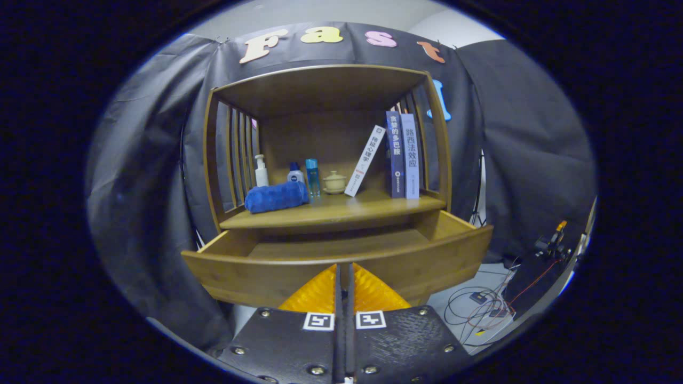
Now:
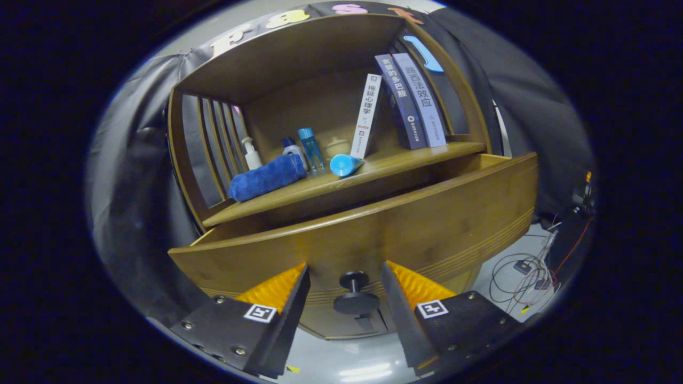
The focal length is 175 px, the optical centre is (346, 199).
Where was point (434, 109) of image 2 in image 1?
[417, 169]
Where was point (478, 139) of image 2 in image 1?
[443, 198]
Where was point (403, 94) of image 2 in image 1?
[397, 152]
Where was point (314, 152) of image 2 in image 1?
[315, 181]
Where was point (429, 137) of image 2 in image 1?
[407, 191]
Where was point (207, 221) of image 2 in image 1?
[223, 224]
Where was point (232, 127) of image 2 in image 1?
[249, 139]
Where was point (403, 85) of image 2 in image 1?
[400, 144]
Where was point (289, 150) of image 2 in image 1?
[293, 174]
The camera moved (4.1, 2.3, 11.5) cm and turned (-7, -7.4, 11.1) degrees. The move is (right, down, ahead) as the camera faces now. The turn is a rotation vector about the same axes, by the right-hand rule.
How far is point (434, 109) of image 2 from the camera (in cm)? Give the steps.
Same point in image 1: (417, 169)
Lens distortion: too large to triangulate
Depth ≈ 25.7 cm
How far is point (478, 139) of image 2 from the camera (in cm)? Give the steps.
Same point in image 1: (443, 198)
Lens distortion: too large to triangulate
Depth ≈ 22.2 cm
